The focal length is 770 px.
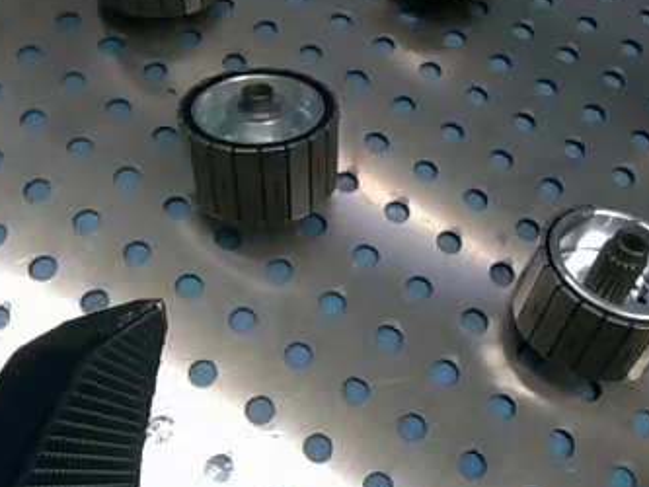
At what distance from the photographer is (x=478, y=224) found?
0.692 feet

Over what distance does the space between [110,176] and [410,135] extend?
0.278 feet

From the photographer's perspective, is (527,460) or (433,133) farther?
(433,133)

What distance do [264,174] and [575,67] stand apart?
0.124 m

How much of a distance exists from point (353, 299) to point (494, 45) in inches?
4.06

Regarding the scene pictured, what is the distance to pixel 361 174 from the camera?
0.703 ft

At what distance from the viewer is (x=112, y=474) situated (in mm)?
83

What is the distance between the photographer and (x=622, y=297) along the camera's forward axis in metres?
0.181

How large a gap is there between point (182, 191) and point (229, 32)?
59mm

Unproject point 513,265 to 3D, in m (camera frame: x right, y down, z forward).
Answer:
(0.050, 0.006, 0.206)

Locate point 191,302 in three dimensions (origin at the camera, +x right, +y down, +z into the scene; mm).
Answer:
(-32, 14, 190)

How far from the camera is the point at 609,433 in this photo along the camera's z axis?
18.6 cm

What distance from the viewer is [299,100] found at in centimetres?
19.0

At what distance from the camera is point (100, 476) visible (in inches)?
3.13

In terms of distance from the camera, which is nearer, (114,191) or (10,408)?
(10,408)

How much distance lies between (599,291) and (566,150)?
0.213 feet

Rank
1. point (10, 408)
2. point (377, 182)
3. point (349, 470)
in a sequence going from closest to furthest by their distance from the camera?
point (10, 408), point (349, 470), point (377, 182)

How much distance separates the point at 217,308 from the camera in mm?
189

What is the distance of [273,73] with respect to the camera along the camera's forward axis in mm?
199

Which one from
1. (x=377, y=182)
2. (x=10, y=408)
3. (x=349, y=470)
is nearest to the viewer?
(x=10, y=408)

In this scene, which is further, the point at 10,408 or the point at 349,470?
the point at 349,470

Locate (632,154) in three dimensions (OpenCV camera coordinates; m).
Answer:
(0.093, -0.027, 0.231)

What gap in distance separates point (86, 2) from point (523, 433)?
0.173m
